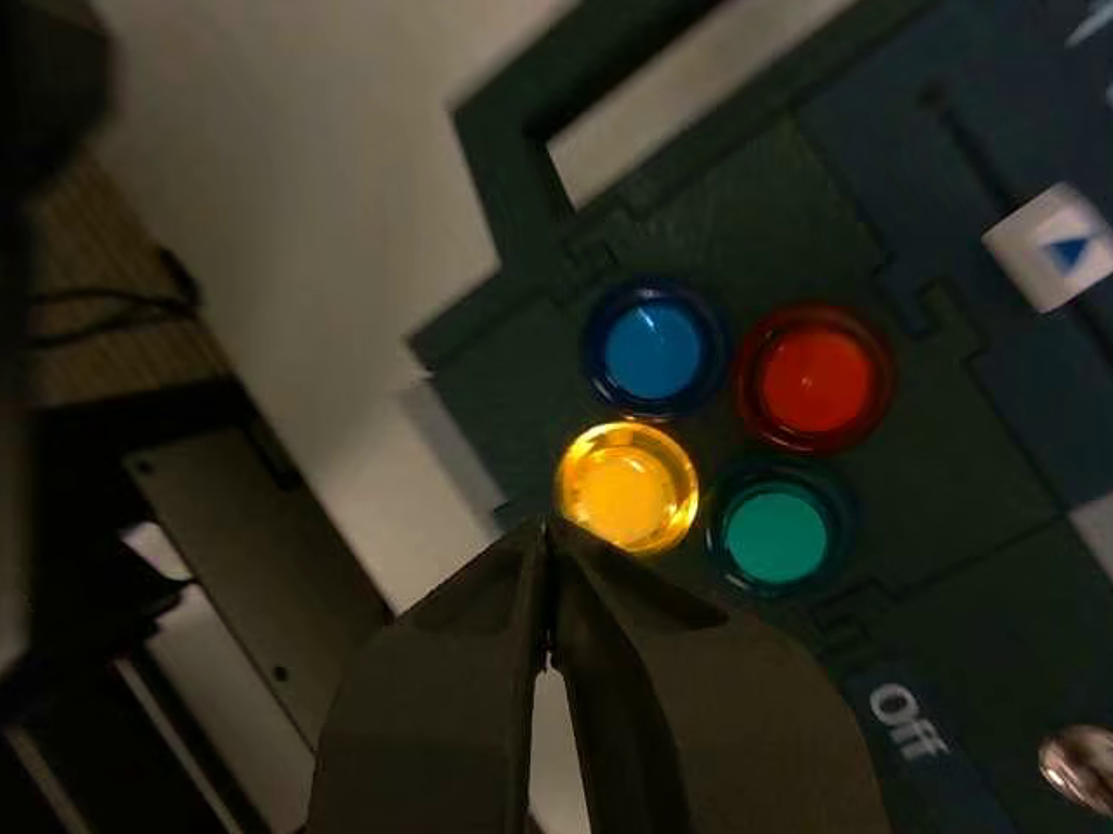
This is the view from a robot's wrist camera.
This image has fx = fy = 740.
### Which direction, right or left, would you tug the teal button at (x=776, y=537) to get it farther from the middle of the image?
Right.

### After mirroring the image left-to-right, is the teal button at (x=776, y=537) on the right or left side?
Left.

